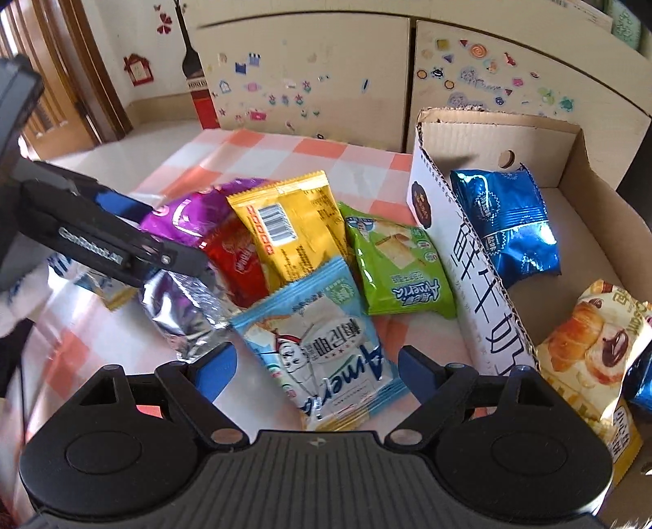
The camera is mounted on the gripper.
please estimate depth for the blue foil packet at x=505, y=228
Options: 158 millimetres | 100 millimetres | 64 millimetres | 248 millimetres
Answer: 158 millimetres
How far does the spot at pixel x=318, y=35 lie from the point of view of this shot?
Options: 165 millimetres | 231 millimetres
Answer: 231 millimetres
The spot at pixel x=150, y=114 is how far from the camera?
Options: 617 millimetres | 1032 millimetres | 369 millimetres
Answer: 1032 millimetres
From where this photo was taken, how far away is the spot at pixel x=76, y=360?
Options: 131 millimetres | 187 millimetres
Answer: 187 millimetres
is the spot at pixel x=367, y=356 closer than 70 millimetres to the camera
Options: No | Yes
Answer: No
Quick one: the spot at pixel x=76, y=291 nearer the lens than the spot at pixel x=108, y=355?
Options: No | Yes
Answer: No
